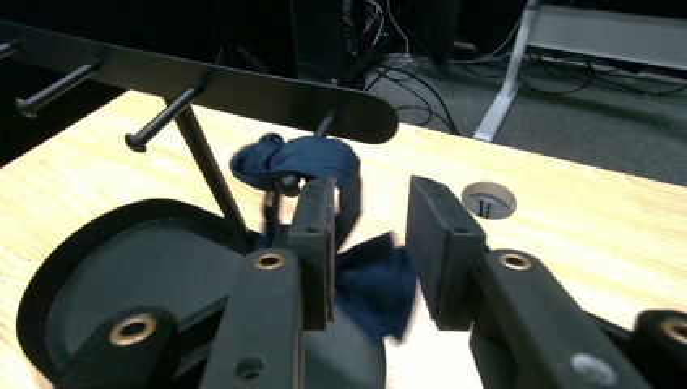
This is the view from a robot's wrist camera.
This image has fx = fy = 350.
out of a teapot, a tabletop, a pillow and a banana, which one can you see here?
tabletop
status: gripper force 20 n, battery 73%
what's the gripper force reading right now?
20 n
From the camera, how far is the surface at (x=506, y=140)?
About 1368 mm
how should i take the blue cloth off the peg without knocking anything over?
grip the fabric gently and slide it along the peg past the rounded tip, without tugging on the stand.
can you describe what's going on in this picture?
a black gripper is reaching toward a piece of dark blue fabric hanging on a black stand with pegs. the stand has a rounded tray at its base and sits on a light wood surface. behind it there's a grey floor with cables and a pale desk leg.
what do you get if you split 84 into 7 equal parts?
each part would be 12.
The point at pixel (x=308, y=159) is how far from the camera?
About 103 mm
